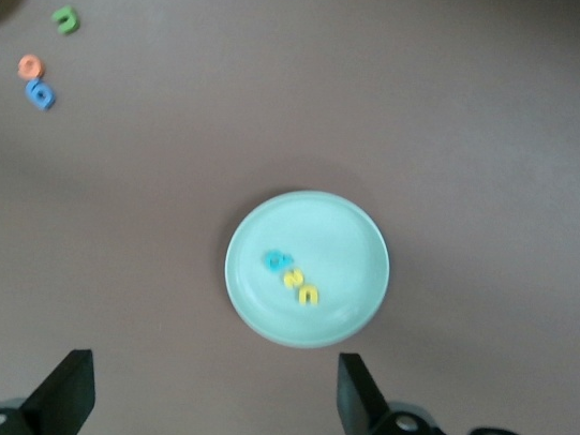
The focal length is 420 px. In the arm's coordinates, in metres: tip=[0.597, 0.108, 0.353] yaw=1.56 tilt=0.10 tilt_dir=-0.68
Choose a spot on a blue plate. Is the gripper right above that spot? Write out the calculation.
Blue plate: pixel (331, 238)
Going straight down, the gripper lands at: (254, 201)
Gap right in the picture ≈ 0.095 m
Gap up in the picture ≈ -0.044 m
Picture right, in the arm's axes = (cos(yaw), sin(yaw)) = (cos(1.56), sin(1.56)) = (0.011, 1.000)
Picture up, in the arm's axes = (-sin(yaw), cos(yaw)) = (-1.000, 0.011)
Move = gap right * picture right + gap up * picture up = 0.095 * (0.011, 1.000) + (-0.044) * (-1.000, 0.011) = (0.045, 0.095) m
Target = tip + move = (0.597, 0.108) + (0.045, 0.095) = (0.642, 0.203) m
Distance to move = sqrt(0.045^2 + 0.095^2) = 0.105 m
Lined up (within 0.02 m)? 0.105 >= 0.02, so no
